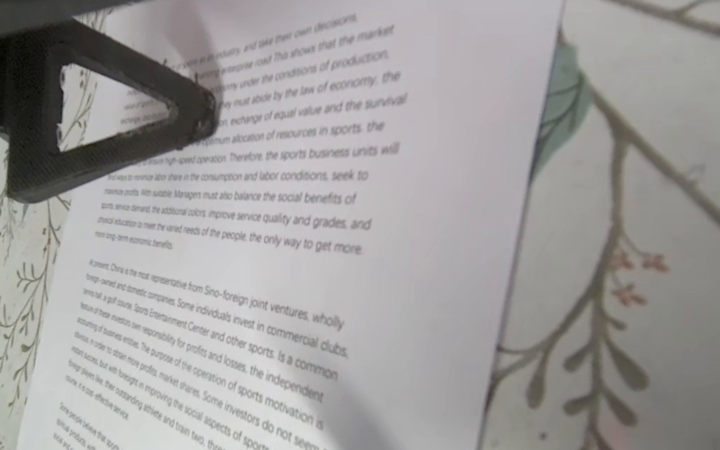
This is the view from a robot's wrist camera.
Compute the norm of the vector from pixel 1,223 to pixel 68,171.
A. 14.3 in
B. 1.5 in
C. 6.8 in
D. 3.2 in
C
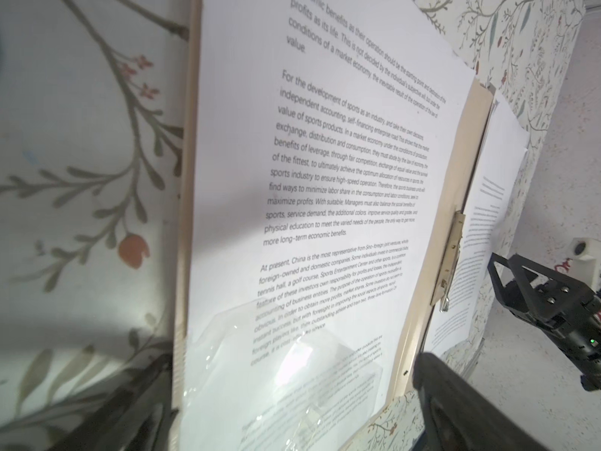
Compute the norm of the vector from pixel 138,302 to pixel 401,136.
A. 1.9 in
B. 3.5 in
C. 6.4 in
C
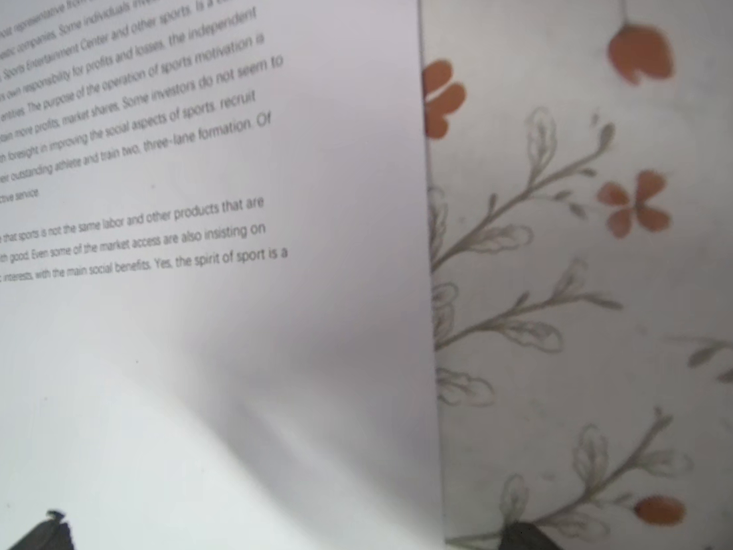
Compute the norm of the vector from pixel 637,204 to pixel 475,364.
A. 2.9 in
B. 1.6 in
B
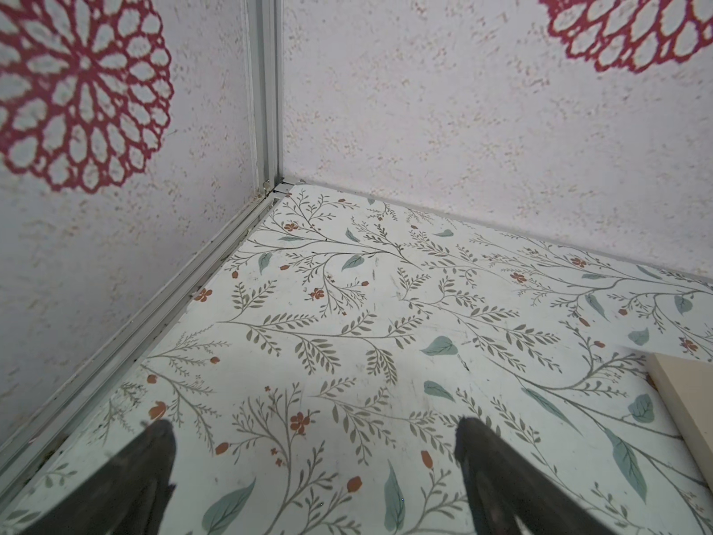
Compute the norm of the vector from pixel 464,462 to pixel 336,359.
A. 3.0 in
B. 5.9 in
B
